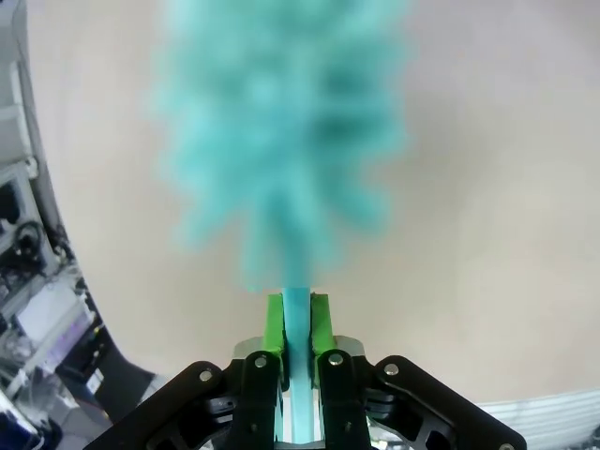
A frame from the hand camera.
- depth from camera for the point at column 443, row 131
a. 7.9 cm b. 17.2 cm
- b. 17.2 cm
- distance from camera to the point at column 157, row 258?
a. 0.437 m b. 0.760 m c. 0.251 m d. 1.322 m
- c. 0.251 m
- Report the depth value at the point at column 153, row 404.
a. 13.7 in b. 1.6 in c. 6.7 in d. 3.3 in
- d. 3.3 in
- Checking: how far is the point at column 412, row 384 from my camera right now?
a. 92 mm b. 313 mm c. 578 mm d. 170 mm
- a. 92 mm
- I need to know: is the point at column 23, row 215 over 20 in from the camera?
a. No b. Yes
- b. Yes
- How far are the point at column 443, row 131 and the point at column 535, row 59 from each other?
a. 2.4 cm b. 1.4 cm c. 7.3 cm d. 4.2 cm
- c. 7.3 cm
